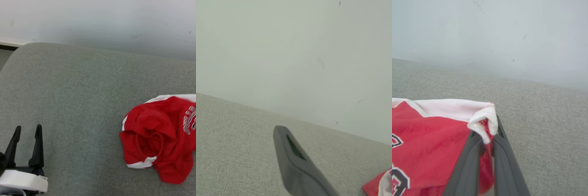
For this image, is the point at 329,168 less than 5.2 inches away from the camera? True or false? false
What depth would a depth sensor at the camera report for the point at 338,166 in inches? approximately 13.3 inches
how far away is the point at 348,117 from the camera in this shot
In inches, please. approximately 31.0 inches
